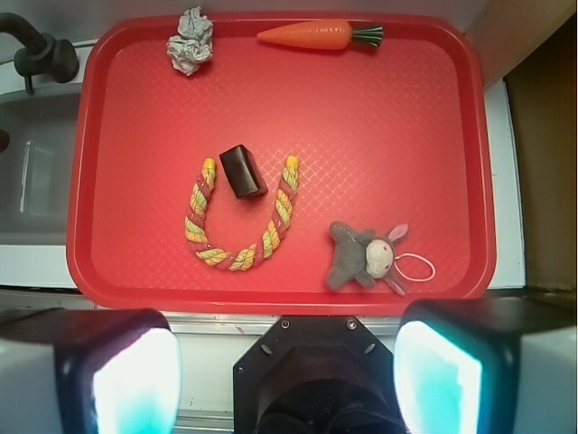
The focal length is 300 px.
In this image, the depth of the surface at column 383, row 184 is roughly 301 mm.
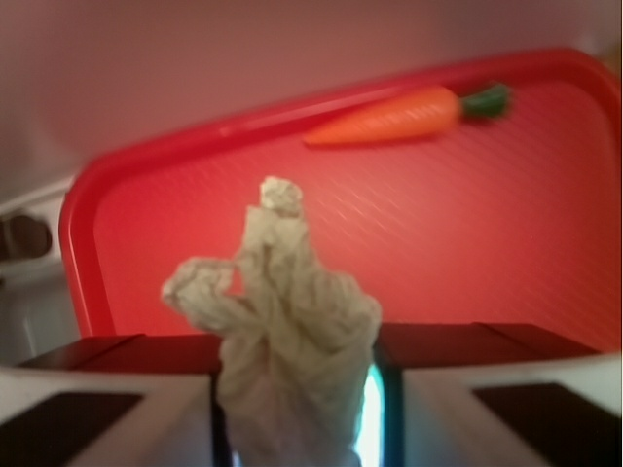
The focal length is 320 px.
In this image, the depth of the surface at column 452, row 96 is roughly 194 mm.
